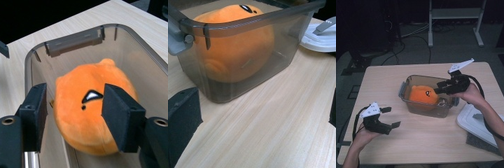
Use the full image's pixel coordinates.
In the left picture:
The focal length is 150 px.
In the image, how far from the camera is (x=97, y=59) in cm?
28.7

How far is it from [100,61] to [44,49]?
9.7cm

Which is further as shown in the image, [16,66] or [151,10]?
[151,10]

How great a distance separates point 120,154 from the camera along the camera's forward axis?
0.820 feet

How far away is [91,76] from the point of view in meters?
0.206

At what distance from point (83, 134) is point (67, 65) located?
135mm

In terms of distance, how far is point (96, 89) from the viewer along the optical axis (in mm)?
192

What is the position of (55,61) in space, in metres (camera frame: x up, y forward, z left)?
(0.038, 0.260, 0.050)

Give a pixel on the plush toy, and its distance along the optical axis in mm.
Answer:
[87,115], 179 mm

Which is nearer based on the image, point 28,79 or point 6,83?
point 28,79

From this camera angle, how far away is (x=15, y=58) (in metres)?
0.425

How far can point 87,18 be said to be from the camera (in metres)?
0.517

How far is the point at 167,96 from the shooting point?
7.43 inches

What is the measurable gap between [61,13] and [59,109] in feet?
3.301

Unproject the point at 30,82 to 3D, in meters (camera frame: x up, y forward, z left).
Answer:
(0.002, 0.189, 0.069)

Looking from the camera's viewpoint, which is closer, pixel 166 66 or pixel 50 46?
pixel 166 66

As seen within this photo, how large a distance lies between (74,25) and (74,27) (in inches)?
0.49

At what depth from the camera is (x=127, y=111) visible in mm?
76
